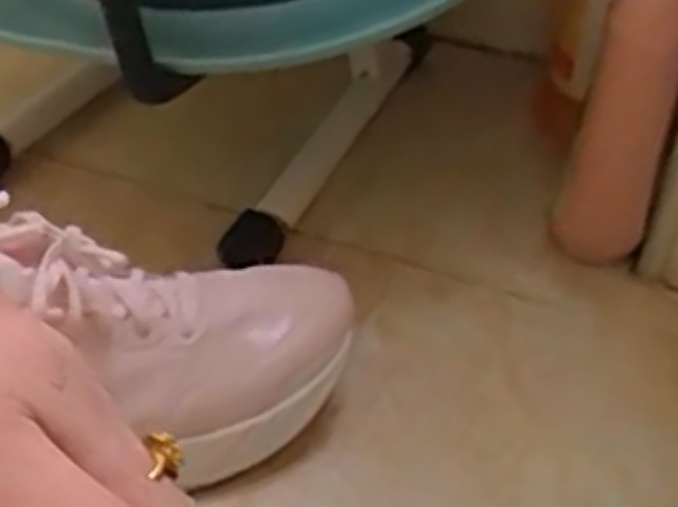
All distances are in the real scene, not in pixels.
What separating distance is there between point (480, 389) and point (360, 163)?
245 millimetres

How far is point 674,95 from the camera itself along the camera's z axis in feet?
2.006

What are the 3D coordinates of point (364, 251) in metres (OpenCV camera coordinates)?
(0.014, 0.000, 0.687)

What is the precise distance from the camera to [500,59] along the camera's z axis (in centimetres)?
88.2

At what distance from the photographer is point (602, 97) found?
0.640m

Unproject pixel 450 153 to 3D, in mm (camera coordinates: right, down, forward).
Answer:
(74, -67, 792)

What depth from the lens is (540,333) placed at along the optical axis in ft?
2.089

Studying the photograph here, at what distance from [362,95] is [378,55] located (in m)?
0.029

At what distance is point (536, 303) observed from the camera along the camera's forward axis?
65.8 centimetres

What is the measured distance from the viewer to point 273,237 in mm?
665

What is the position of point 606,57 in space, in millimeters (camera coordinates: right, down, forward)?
(139, -102, 631)

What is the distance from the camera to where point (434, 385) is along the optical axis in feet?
1.960

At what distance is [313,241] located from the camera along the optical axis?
69.9 centimetres

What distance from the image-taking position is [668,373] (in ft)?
2.017
